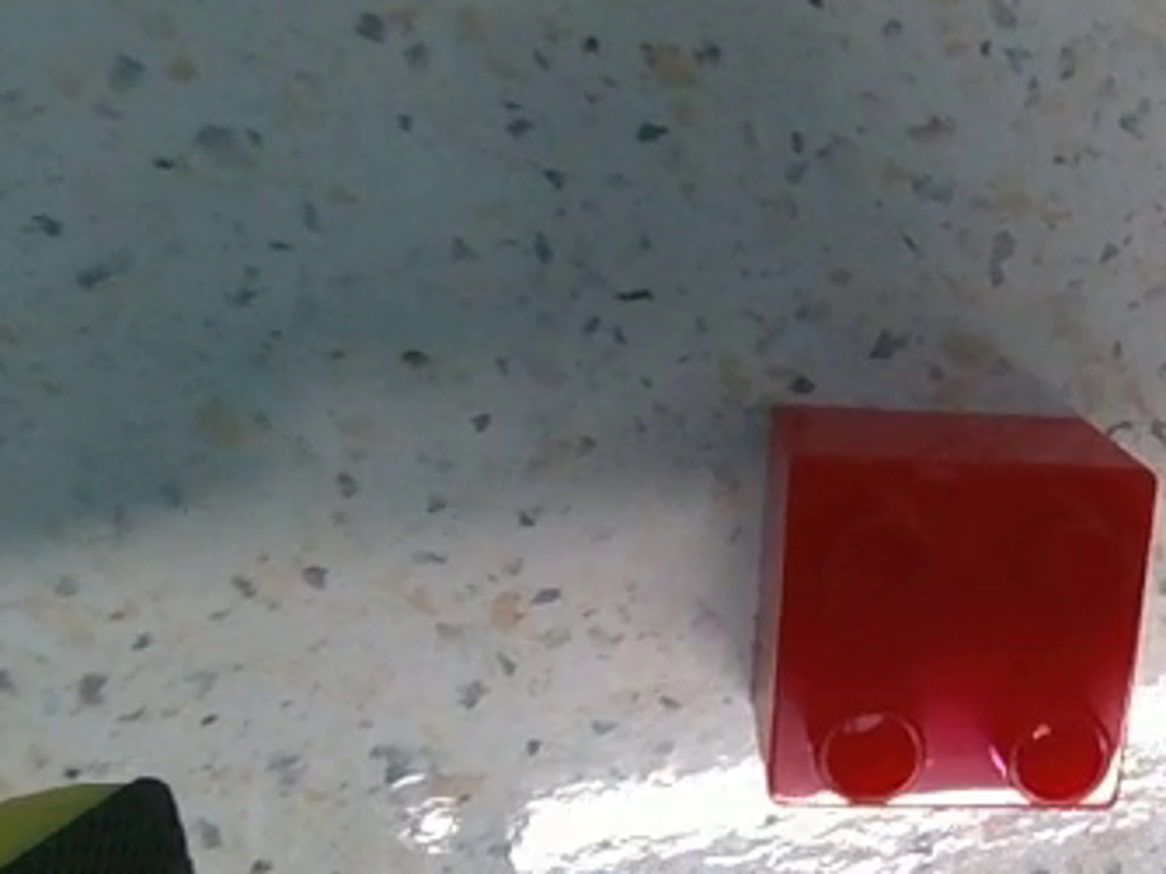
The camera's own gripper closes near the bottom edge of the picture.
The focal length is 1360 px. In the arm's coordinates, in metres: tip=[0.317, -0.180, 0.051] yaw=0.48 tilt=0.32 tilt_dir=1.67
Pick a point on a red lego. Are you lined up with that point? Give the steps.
Red lego: pixel (958, 558)
Where the gripper would land: (770, 722)
Error right in the image ≈ 0.015 m
Error up in the image ≈ 0.015 m
Image right, in the arm's axes = (cos(yaw), sin(yaw)) = (cos(0.48), sin(0.48)) = (0.887, 0.462)
Image up, in the arm's axes = (-sin(yaw), cos(yaw)) = (-0.462, 0.887)
Move = error right * image right + error up * image up = 0.015 * (0.887, 0.462) + 0.015 * (-0.462, 0.887) = (0.006, 0.020) m
New position = tip + move = (0.317, -0.180) + (0.006, 0.020) = (0.323, -0.160) m
Length of the move = sqrt(0.006^2 + 0.020^2) = 0.021 m
Lined up (within 0.02 m)? 0.021 >= 0.02, so no
